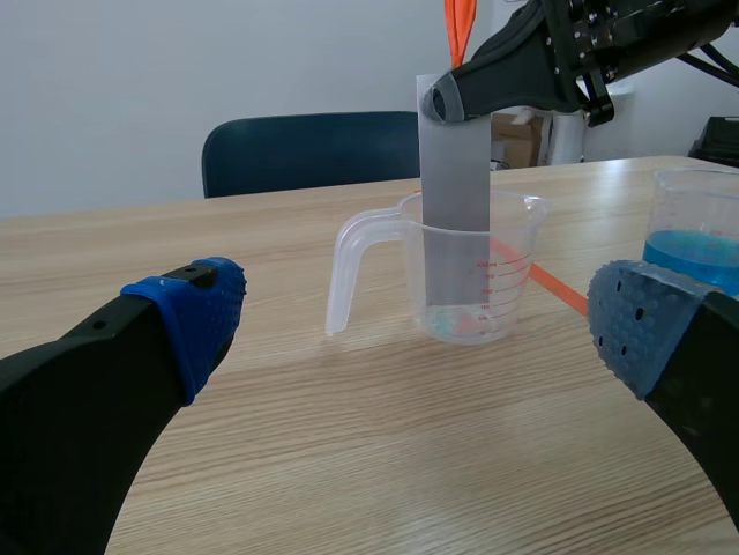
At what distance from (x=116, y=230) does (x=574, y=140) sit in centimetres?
244.3

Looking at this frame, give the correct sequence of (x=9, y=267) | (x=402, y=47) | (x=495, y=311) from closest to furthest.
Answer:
1. (x=495, y=311)
2. (x=9, y=267)
3. (x=402, y=47)

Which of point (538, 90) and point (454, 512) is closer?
point (454, 512)

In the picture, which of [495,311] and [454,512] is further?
[495,311]

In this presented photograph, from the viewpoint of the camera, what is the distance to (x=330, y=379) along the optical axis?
27.6 centimetres

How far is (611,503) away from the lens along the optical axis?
0.20m

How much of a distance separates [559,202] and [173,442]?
0.52 metres

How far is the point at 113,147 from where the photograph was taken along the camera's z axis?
1.36 metres

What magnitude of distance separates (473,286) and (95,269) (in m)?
0.35

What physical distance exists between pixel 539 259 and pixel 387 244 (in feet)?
0.49

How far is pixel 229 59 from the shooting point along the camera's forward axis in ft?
4.66

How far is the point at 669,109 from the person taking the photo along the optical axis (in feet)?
7.95

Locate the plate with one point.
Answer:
[452, 221]

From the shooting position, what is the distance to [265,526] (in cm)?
19.0

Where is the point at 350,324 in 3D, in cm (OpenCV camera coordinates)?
(-1.7, 2.8, 33.1)

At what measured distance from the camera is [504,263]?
26.3 cm

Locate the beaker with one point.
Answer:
(508,289)

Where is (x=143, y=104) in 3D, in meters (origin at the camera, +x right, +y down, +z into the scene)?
(-0.692, -0.545, 1.355)

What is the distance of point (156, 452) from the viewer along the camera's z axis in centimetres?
22.5
